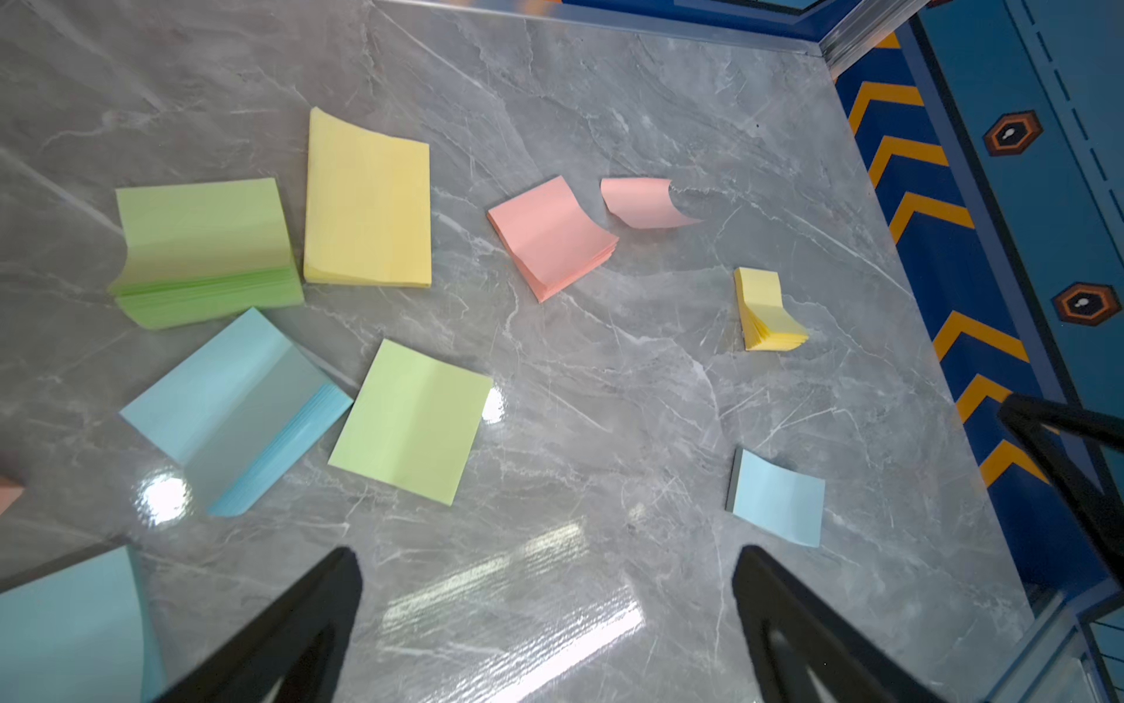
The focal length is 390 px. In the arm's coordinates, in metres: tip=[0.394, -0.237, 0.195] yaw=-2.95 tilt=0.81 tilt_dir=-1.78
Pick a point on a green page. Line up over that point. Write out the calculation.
Green page: pixel (411, 426)
Spot straight below the gripper: (452, 504)
Offset right in the image: about -0.025 m
Offset up in the image: about 0.044 m
Image right, in the arm's axes = (cos(yaw), sin(yaw)) = (cos(-2.95), sin(-2.95)) = (-0.982, -0.190)
Image up, in the arm's axes = (-sin(yaw), cos(yaw)) = (0.190, -0.982)
Move = offset right * image right + offset up * image up = -0.025 * (-0.982, -0.190) + 0.044 * (0.190, -0.982) = (0.033, -0.038) m
Goal = tip + move = (0.394, -0.237) + (0.033, -0.038) = (0.427, -0.275) m
Length of the move = sqrt(0.033^2 + (-0.038)^2) = 0.050 m
Lined up already (within 0.02 m)? 0.050 >= 0.02, so no
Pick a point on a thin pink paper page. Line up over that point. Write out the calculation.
Thin pink paper page: pixel (548, 232)
Spot straight below the gripper: (452, 504)
Offset right in the image: about 0.066 m
Offset up in the image: about 0.188 m
Image right, in the arm's axes = (cos(yaw), sin(yaw)) = (cos(-2.95), sin(-2.95)) = (-0.982, -0.190)
Image up, in the arm's axes = (-sin(yaw), cos(yaw)) = (0.190, -0.982)
Move = offset right * image right + offset up * image up = 0.066 * (-0.982, -0.190) + 0.188 * (0.190, -0.982) = (-0.029, -0.197) m
Goal = tip + move = (0.394, -0.237) + (-0.029, -0.197) = (0.365, -0.434) m
Length of the move = sqrt((-0.029)^2 + (-0.197)^2) = 0.199 m
Lined up already (within 0.02 m)? 0.199 >= 0.02, so no
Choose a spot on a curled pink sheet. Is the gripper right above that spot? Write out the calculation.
Curled pink sheet: pixel (638, 198)
Spot straight below the gripper: (452, 504)
Offset right in the image: about 0.156 m
Offset up in the image: about 0.240 m
Image right, in the arm's axes = (cos(yaw), sin(yaw)) = (cos(-2.95), sin(-2.95)) = (-0.982, -0.190)
Image up, in the arm's axes = (-sin(yaw), cos(yaw)) = (0.190, -0.982)
Move = offset right * image right + offset up * image up = 0.156 * (-0.982, -0.190) + 0.240 * (0.190, -0.982) = (-0.108, -0.265) m
Goal = tip + move = (0.394, -0.237) + (-0.108, -0.265) = (0.286, -0.502) m
Length of the move = sqrt((-0.108)^2 + (-0.265)^2) = 0.286 m
Lined up (within 0.02 m)? 0.286 >= 0.02, so no
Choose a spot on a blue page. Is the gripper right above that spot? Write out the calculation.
Blue page: pixel (774, 499)
Spot straight below the gripper: (452, 504)
Offset right in the image: about 0.277 m
Offset up in the image: about -0.009 m
Image right, in the arm's axes = (cos(yaw), sin(yaw)) = (cos(-2.95), sin(-2.95)) = (-0.982, -0.190)
Image up, in the arm's axes = (-sin(yaw), cos(yaw)) = (0.190, -0.982)
Move = offset right * image right + offset up * image up = 0.277 * (-0.982, -0.190) + (-0.009) * (0.190, -0.982) = (-0.274, -0.044) m
Goal = tip + move = (0.394, -0.237) + (-0.274, -0.044) = (0.120, -0.281) m
Length of the move = sqrt((-0.274)^2 + (-0.044)^2) = 0.278 m
Lined up (within 0.02 m)? 0.278 >= 0.02, so no
